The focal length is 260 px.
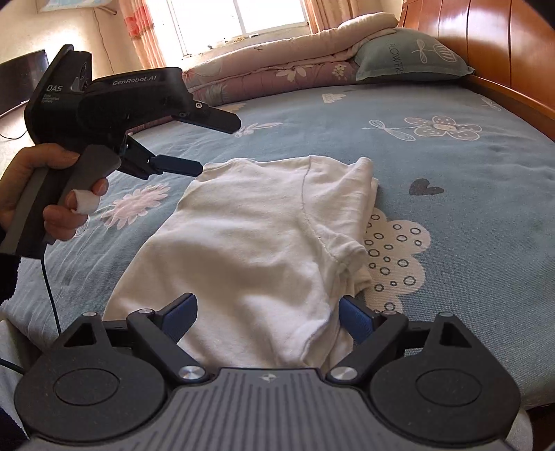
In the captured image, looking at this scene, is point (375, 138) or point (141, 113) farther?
point (375, 138)

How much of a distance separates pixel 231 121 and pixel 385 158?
0.769 feet

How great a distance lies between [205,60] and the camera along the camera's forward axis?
2.150 meters

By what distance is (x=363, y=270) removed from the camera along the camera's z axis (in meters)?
0.184

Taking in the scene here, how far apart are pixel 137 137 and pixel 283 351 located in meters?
1.157

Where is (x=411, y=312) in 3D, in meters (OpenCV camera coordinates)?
(0.097, 0.050, 0.152)

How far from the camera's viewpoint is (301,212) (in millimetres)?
211

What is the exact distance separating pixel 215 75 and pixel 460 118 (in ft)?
2.992

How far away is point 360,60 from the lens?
2.437 feet

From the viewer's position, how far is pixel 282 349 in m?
0.137

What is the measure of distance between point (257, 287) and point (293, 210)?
0.241 feet

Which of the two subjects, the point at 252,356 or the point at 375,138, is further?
the point at 375,138

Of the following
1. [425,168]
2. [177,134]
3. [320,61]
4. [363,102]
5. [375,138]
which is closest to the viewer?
[425,168]

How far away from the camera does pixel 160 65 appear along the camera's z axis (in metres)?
2.052

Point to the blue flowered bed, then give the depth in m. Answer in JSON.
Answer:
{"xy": [468, 194], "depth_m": 0.219}

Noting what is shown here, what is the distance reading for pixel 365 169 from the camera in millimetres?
240

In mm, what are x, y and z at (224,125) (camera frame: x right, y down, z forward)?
(-32, -82, 174)

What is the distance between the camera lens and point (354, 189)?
22.1cm
